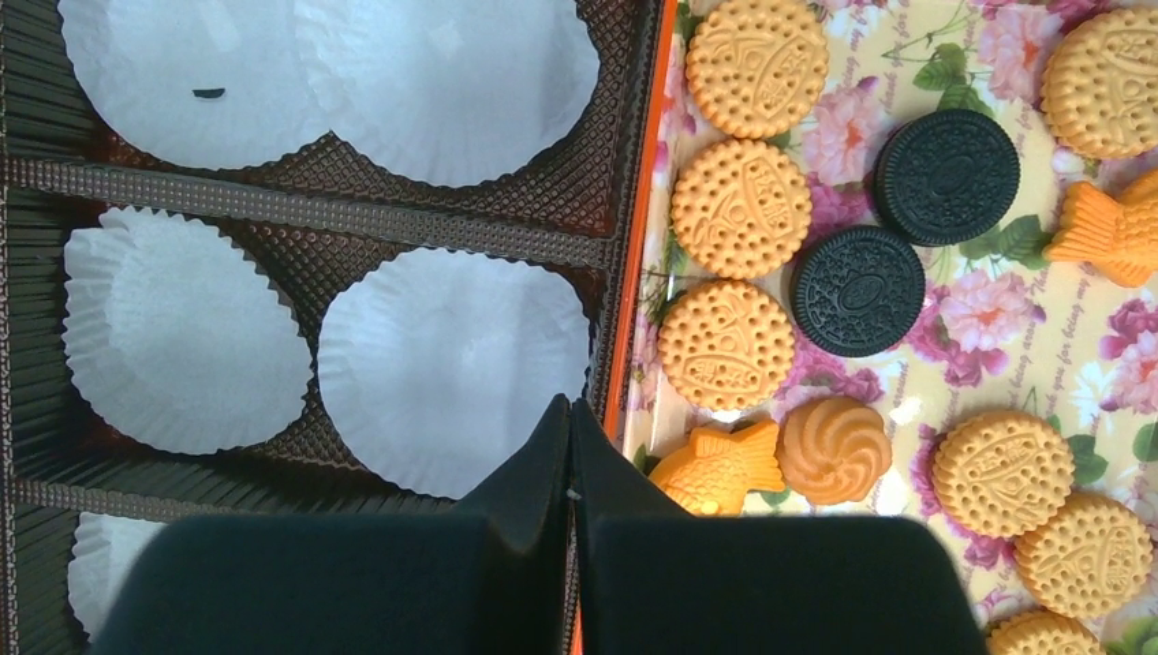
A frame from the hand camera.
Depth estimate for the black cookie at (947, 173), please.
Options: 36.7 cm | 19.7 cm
19.7 cm

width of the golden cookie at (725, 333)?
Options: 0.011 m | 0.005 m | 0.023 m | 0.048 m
0.048 m

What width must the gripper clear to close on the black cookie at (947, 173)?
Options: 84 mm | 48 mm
48 mm

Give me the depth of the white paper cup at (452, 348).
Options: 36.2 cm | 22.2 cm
22.2 cm

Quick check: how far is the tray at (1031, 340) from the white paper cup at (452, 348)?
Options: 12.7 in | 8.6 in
8.6 in

